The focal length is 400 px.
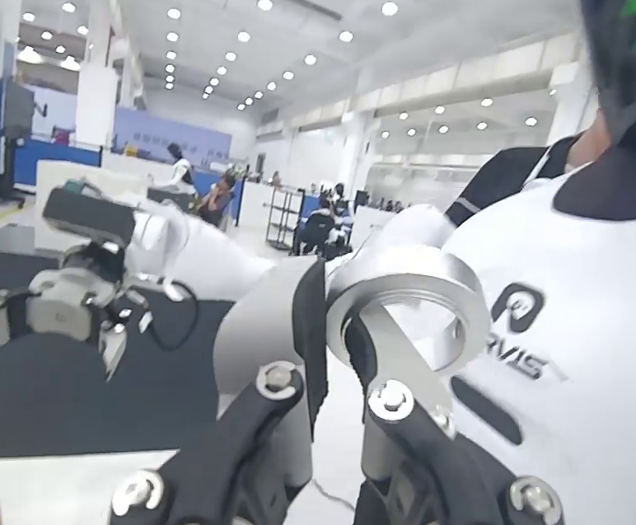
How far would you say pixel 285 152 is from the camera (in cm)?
775.2

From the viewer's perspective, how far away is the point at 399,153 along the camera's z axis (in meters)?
7.977

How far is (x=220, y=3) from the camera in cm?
728.3

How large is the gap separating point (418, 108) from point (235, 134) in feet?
11.631

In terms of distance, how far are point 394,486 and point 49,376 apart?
4.470 ft

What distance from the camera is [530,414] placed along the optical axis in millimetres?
217

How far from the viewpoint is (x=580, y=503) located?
0.626 ft

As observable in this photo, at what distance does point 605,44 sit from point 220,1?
8.517 metres

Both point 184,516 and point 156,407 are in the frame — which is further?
point 156,407

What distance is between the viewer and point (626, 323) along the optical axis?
19.8cm

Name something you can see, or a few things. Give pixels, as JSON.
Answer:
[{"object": "ring", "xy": [410, 320]}]

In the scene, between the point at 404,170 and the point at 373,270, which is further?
the point at 404,170

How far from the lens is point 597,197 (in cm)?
26.3

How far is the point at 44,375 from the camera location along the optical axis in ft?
3.727

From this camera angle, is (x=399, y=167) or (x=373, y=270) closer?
(x=373, y=270)

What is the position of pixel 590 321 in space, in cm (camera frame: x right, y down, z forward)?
(15.2, 3.2, 20.9)

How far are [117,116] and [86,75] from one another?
30.75 inches

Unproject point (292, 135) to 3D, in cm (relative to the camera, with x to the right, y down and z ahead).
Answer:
(-48.5, -247.3, 794.8)
